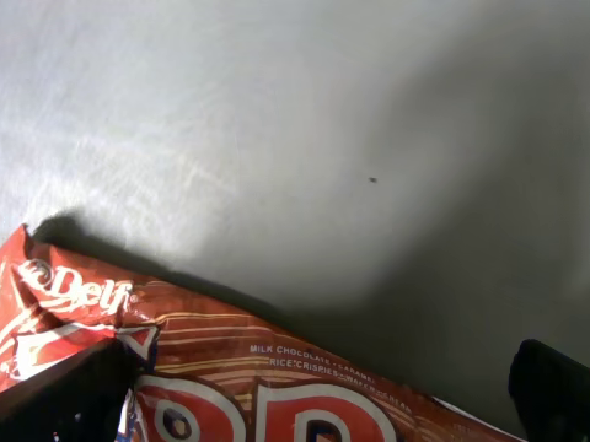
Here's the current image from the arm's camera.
- What's the depth of the red packet at (228, 381) in this frame, in centimetres? Format: JSON
- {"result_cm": 9.4}
- Report the point-to-point distance between point (355, 424) and the red packet at (228, 381). [centimetres] Format: JSON
- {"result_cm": 3.2}
- the camera and point (513, 26) less than 20 cm apart? Format: JSON
- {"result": true}
- Please report the distance between the lens and point (538, 101). [centimetres] Format: JSON
- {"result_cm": 11.1}
